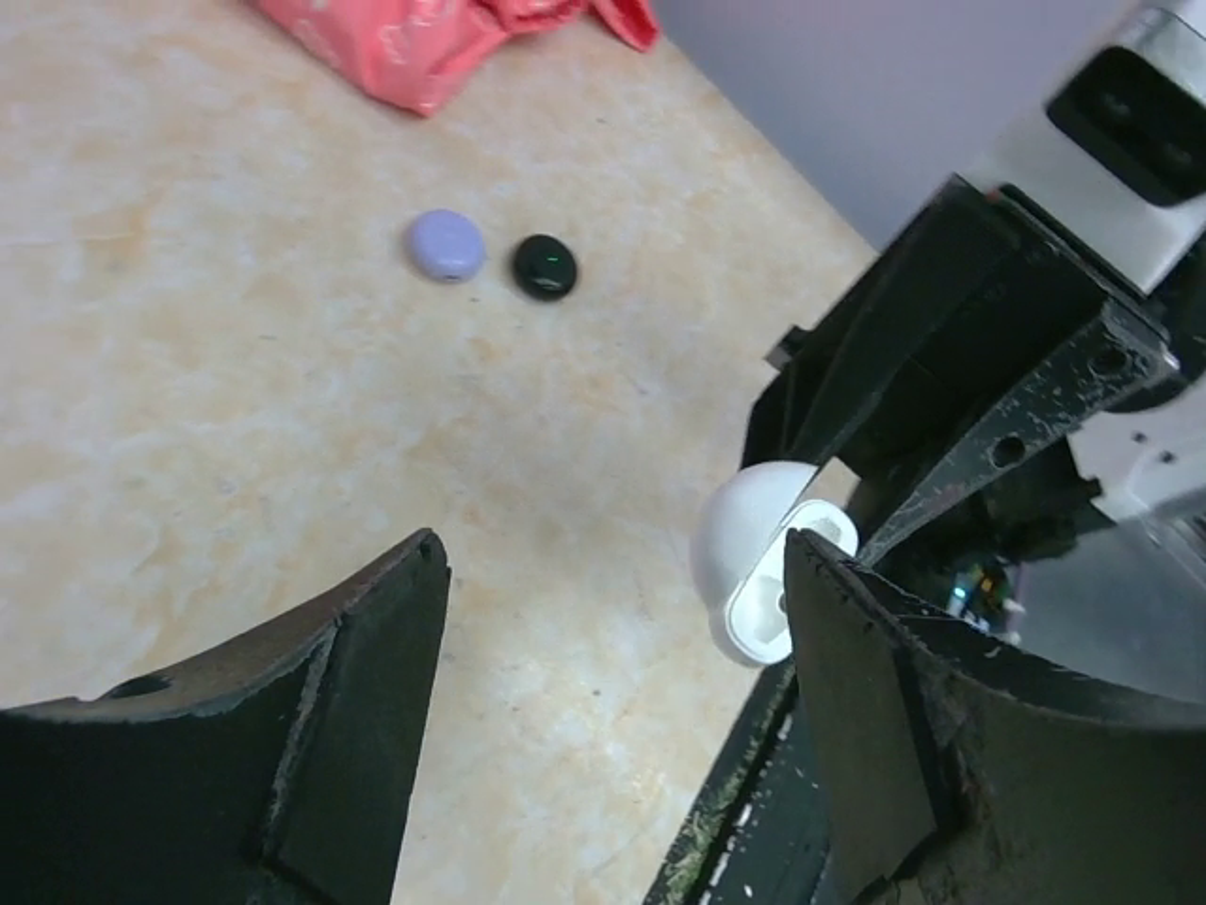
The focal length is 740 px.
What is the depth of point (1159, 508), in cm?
45.2
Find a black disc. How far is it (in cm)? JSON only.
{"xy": [545, 266], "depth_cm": 50.2}
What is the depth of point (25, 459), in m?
0.34
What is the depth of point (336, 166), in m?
0.48
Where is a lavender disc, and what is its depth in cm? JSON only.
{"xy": [447, 244], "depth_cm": 47.0}
